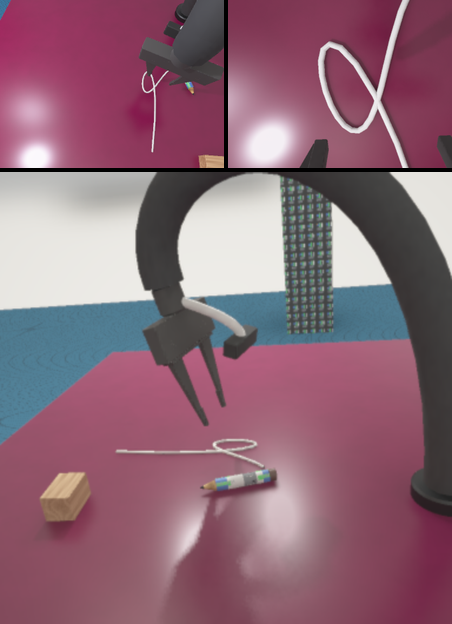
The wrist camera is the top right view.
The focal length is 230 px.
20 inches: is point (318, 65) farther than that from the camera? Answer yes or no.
No.

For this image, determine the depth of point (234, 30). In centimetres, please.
~18.6 centimetres.

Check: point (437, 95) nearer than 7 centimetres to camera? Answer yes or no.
No.

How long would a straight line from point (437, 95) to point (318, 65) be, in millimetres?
~93 millimetres.

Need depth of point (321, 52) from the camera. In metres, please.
~0.174 metres.

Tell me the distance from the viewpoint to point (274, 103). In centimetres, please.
~19.3 centimetres.

